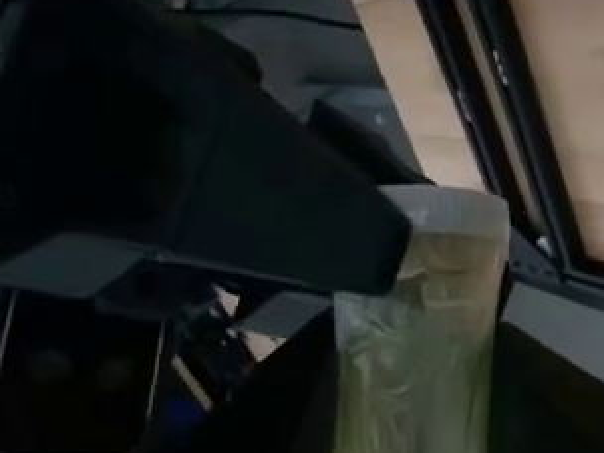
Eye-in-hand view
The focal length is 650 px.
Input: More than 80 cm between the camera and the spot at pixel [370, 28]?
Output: no
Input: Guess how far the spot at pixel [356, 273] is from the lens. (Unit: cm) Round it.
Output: 9
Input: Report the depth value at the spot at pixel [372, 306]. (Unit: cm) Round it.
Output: 9
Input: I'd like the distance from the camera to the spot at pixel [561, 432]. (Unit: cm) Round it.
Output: 7
